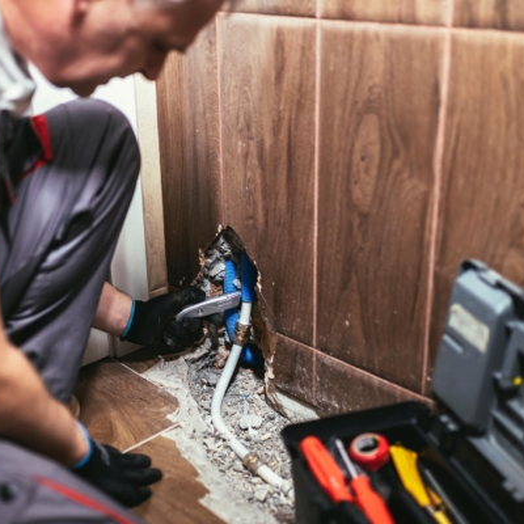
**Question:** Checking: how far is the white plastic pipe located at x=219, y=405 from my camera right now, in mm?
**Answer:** 2048 mm.

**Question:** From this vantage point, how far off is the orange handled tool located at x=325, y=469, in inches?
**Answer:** 64.1 in.

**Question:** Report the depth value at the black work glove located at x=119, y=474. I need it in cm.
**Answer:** 180.4 cm.

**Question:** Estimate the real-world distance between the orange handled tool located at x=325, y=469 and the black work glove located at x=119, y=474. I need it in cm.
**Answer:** 37.3 cm.

